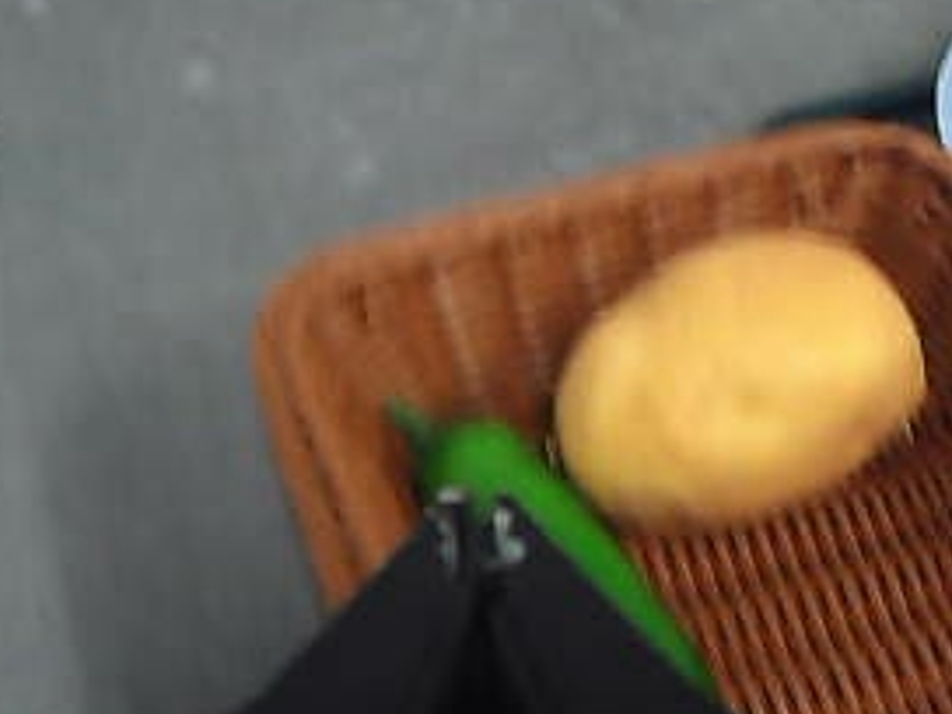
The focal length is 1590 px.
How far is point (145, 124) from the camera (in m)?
0.540
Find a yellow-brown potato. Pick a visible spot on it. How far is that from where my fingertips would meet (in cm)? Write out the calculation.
Where the fingertips would meet: at (476, 550), depth ≈ 13.3 cm
Yellow-brown potato: at (750, 376), depth ≈ 36.3 cm
Ahead = object depth − fingertip depth = 36.3 − 13.3 = 23.0 cm
Right of the fingertips ≈ 6.3 cm
Down from the fingertips ≈ 0.7 cm
Straight-line distance = √(ahead² + right² + down²) = √(23.0² + 6.3² + 0.7²) = 23.9 cm
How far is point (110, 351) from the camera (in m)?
0.463
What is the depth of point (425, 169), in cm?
51.9
